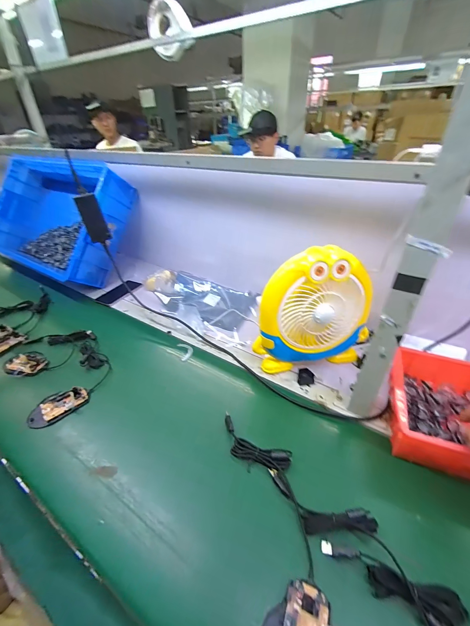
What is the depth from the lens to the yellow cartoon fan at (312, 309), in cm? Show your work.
Edges: (313, 246), (313, 361)
Real size across the line of sight ~ 24.8 cm
Size in pixels = 361 - 246 = 115 px
Focal length ~ 270 px
Depth = focal length * real size / size in pixels = 270 * 24.8 / 115 = 58.2 cm
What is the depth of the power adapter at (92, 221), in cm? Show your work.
Edges: (83, 194), (103, 243)
Real size across the line of sight ~ 13.7 cm
Size in pixels = sqrt((103 - 83)**2 + (243 - 194)**2) = 53 px
Depth = focal length * real size / size in pixels = 270 * 13.7 / 53 = 69.8 cm
